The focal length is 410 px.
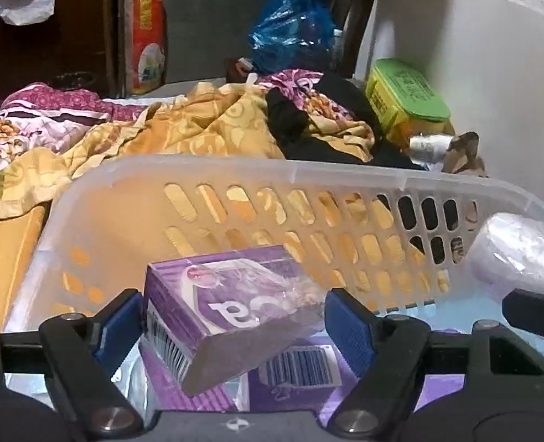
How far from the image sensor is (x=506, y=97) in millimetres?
862

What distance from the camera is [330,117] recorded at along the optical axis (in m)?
1.103

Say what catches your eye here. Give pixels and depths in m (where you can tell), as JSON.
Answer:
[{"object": "orange blanket", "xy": [179, 137], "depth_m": 0.996}, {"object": "clear plastic basket", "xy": [289, 176]}, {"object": "purple box", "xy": [228, 325], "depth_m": 0.128}, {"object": "white wall", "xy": [538, 32], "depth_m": 0.716}]

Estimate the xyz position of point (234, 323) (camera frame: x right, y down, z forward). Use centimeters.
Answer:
(-1.2, 3.3, 13.0)

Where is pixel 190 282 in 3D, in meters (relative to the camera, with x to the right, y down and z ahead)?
(-0.028, 0.021, 0.140)

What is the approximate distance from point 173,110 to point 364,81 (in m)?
0.617

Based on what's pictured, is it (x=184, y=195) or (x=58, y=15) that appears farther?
(x=58, y=15)

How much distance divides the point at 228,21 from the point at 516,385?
8.656 feet

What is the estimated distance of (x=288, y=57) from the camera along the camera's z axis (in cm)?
134.4

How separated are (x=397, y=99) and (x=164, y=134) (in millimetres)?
625

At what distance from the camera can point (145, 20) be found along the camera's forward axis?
2104 millimetres

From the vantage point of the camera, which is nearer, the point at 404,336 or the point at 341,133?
the point at 404,336

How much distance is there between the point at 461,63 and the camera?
3.277 ft

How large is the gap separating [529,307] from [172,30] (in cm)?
255.4

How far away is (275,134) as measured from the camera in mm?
1037

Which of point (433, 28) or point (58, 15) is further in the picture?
point (58, 15)

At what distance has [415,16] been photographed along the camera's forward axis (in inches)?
45.42

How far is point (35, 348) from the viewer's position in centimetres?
8.5
